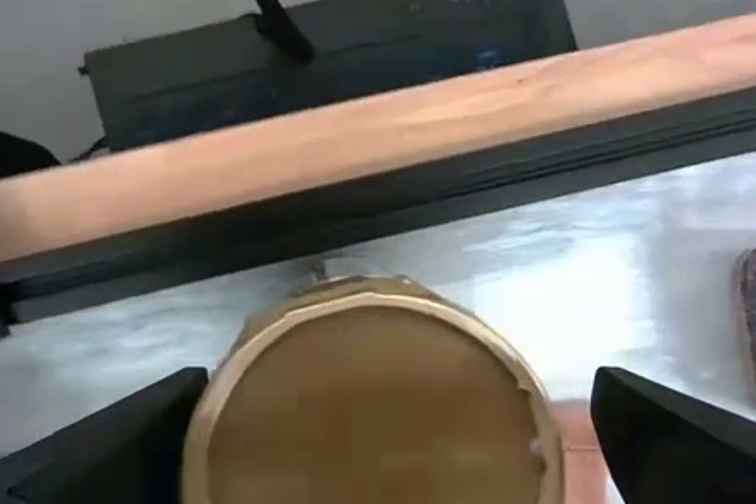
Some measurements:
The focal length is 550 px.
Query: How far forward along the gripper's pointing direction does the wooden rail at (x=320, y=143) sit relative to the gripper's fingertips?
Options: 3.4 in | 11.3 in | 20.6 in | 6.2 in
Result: 3.4 in
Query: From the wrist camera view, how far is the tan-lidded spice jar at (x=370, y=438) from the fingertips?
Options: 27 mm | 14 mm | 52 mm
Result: 27 mm
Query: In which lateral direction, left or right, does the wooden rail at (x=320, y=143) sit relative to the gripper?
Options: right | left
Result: left
